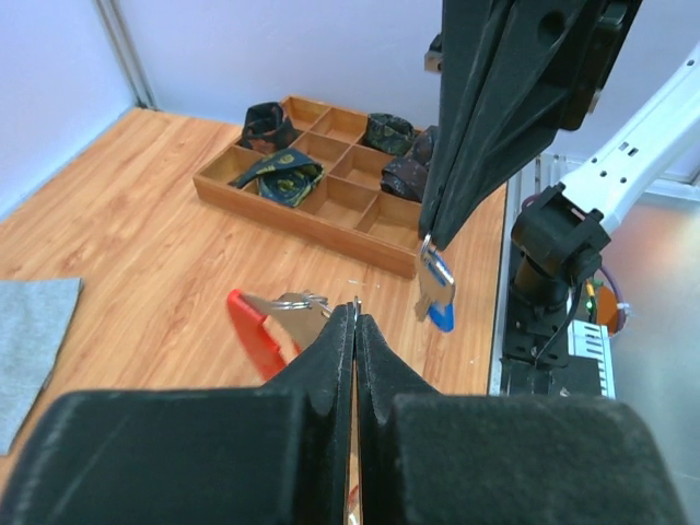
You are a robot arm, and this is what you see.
From where the camera is, is the point at (290, 222) the more distant one compared to the point at (120, 364)?
yep

From where the camera is, is the point at (374, 294) the more distant one compared to the point at (13, 190)?
nope

From where the camera is, is the point at (490, 31) the more distant one compared to the point at (605, 207)?
nope

How far is the point at (290, 222) located from the point at (120, 364)?
Straight line: 26.5 centimetres.

How far off is the point at (490, 31) from the point at (14, 211)?
Around 73.9 centimetres.

Depth of the point at (14, 211) from the viewer?
It's about 62.9 centimetres away.

